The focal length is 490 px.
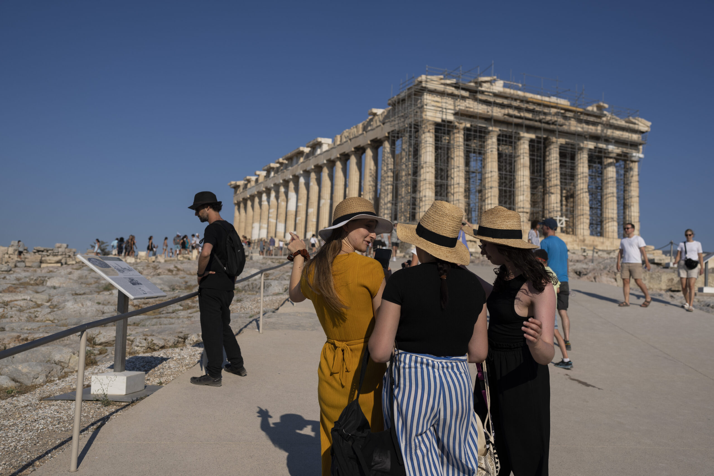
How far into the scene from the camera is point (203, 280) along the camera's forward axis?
16.5 ft

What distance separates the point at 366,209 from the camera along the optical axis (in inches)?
110

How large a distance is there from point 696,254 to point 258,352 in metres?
9.63

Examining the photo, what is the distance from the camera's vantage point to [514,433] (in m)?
2.73

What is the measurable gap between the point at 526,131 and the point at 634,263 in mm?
24093

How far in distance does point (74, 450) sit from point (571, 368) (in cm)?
545

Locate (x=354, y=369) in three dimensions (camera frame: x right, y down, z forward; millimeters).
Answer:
(-11, 679, 2562)

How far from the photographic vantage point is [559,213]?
106ft

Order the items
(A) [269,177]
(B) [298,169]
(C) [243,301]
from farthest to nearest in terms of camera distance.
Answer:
1. (A) [269,177]
2. (B) [298,169]
3. (C) [243,301]

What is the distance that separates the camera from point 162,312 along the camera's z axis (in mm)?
12742

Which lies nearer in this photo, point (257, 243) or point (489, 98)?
point (489, 98)

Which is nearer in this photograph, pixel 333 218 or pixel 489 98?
pixel 333 218

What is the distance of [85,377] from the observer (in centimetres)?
636

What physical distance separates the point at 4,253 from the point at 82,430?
3064 centimetres

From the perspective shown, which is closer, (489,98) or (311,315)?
(311,315)

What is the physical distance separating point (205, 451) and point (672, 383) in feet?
17.2

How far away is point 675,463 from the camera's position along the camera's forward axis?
3.64 m

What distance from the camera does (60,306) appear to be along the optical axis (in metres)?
12.1

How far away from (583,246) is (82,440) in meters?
32.6

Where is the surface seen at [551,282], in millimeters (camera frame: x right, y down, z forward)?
(1199, 275, 3047)

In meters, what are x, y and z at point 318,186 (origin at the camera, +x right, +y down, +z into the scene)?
(-3.26, -4.40, 42.41)

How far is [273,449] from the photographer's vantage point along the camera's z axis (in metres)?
3.63

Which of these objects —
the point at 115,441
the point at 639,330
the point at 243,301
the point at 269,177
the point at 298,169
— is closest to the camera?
the point at 115,441
